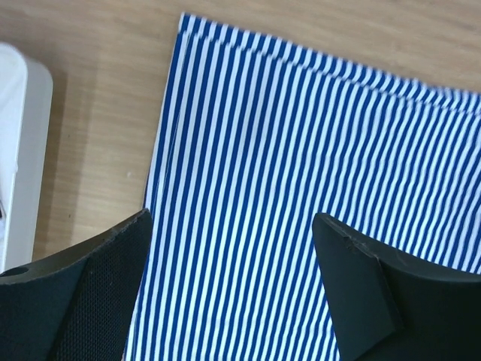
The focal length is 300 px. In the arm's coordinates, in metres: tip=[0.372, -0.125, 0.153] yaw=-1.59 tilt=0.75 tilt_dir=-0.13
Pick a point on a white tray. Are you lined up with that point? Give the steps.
White tray: pixel (25, 80)
Where the gripper would land if it went straight down: (220, 182)
Error right in the picture: about -0.137 m
Error up in the picture: about 0.080 m
Picture right, in the arm's axes = (cos(yaw), sin(yaw)) = (cos(-1.59), sin(-1.59)) = (-0.019, -1.000)
Picture up, in the arm's axes = (-sin(yaw), cos(yaw)) = (1.000, -0.019)
Move = error right * picture right + error up * picture up = -0.137 * (-0.019, -1.000) + 0.080 * (1.000, -0.019) = (0.083, 0.135) m
Goal = tip + move = (0.372, -0.125) + (0.083, 0.135) = (0.455, 0.010) m
Distance to move = sqrt(0.083^2 + 0.135^2) = 0.158 m
Lined up (within 0.02 m)? 0.158 >= 0.02, so no
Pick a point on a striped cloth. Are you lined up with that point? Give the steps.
Striped cloth: pixel (281, 131)
Where the gripper would land if it went straight down: (220, 182)
Error right in the picture: about 0.058 m
Error up in the picture: about 0.049 m
Picture right, in the arm's axes = (cos(yaw), sin(yaw)) = (cos(-1.59), sin(-1.59)) = (-0.019, -1.000)
Picture up, in the arm's axes = (-sin(yaw), cos(yaw)) = (1.000, -0.019)
Move = error right * picture right + error up * picture up = 0.058 * (-0.019, -1.000) + 0.049 * (1.000, -0.019) = (0.048, -0.059) m
Goal = tip + move = (0.372, -0.125) + (0.048, -0.059) = (0.420, -0.184) m
Distance to move = sqrt(0.048^2 + (-0.059)^2) = 0.076 m
Lined up (within 0.02 m)? 0.076 >= 0.02, so no
